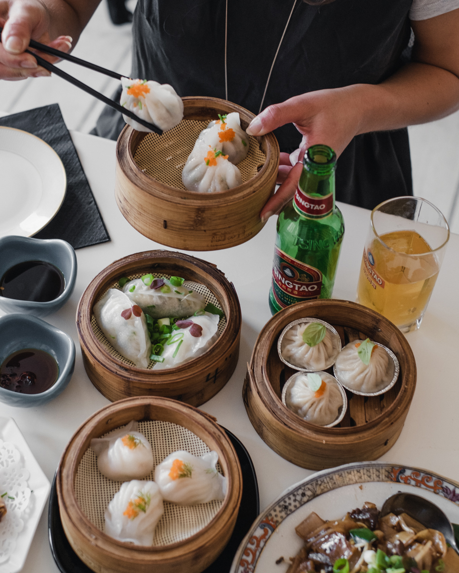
Q: Find the distance between the bamboo steamer basket @ <361, 411> and the har gow dumpling @ <163, 297>. Answer in inches.
A: 9in
Q: Compute the norm of the vector from the dumpling held by chopsticks @ <151, 104> to the beer glass @ <402, 259>. Answer in inches.
A: 11in
Q: How far does point <288, 79> sit from the green glass bottle @ <308, 235>? Answer in inches.
A: 10in
Q: Is the gap between the camera and the bamboo steamer basket @ <361, 411> smaller than 49in? Answer yes or no.
A: yes
Q: Now find how far point <198, 170> is from point <284, 371>. Answer in inches.
A: 9in
Q: distance camera the beer glass
Answer in inches.
A: 32in
Q: What is the distance between the camera and the green glass bottle @ <308, 235>? Answer in inches.
A: 31in
